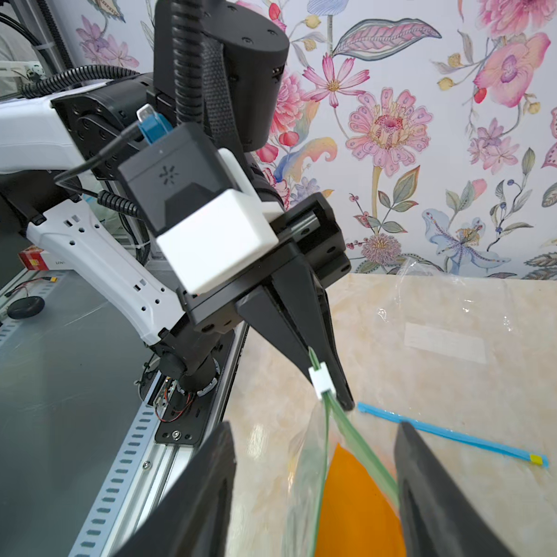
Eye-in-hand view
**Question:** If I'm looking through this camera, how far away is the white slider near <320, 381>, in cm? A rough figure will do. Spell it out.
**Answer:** sixteen centimetres

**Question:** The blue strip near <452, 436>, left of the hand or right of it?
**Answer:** right

